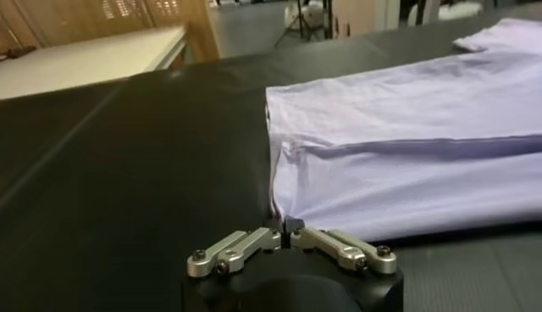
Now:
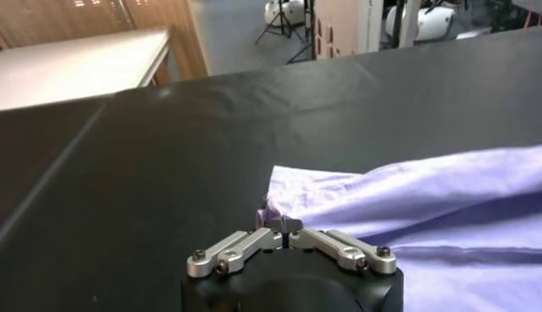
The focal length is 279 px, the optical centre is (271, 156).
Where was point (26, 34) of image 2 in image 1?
[57, 35]
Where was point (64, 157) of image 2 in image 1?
[78, 129]
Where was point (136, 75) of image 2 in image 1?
[151, 63]
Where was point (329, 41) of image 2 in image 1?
[346, 36]
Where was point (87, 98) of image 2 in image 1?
[104, 82]
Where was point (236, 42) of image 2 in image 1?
[255, 46]
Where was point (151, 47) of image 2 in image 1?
[167, 41]
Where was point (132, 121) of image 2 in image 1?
[142, 99]
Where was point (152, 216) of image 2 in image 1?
[152, 174]
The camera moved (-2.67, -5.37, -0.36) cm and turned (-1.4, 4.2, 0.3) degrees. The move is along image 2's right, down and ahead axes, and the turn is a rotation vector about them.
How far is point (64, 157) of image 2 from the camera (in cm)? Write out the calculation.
Same point in image 1: (78, 129)
Lens distortion: small
Corrected for the turn = (78, 129) rotated by (1.4, -4.2, -0.3) degrees = (45, 122)
Shift in y = 122 - 157 = -35 px
Pixels from centre = 122 - 156 = -34 px
Depth = (focal length * move down - pixels from centre * move ahead) / shift = (279 * (-5.37) - (-34) * (-0.36)) / (-35) = (-1498.23 - 12.24) / (-35) = -1510.47 / (-35) = 43.2 cm
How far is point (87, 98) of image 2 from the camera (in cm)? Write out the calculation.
Same point in image 1: (104, 82)
Lens distortion: small
Corrected for the turn = (104, 82) rotated by (1.4, -4.2, -0.3) degrees = (73, 72)
Shift in y = 72 - 98 = -26 px
Pixels from centre = 72 - 156 = -84 px
Depth = (focal length * move down - pixels from centre * move ahead) / shift = (279 * (-5.37) - (-84) * (-0.36)) / (-26) = (-1498.23 - 30.24) / (-26) = -1528.47 / (-26) = 58.8 cm
